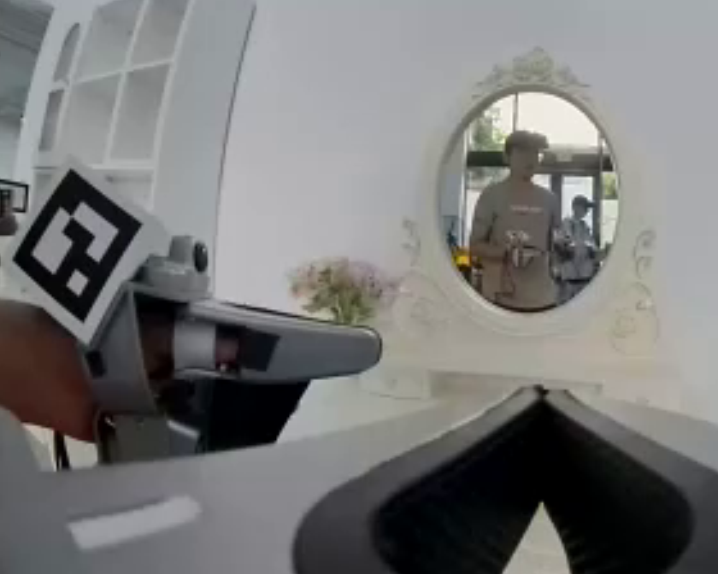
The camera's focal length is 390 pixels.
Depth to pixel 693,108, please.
62 cm

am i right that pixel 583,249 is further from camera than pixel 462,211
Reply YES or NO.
NO

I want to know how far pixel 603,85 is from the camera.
72 cm

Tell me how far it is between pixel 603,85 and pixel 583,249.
43 cm

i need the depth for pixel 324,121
113 cm

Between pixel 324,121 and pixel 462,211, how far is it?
50 cm

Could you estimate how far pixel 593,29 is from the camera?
71 cm

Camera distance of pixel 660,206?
70 cm

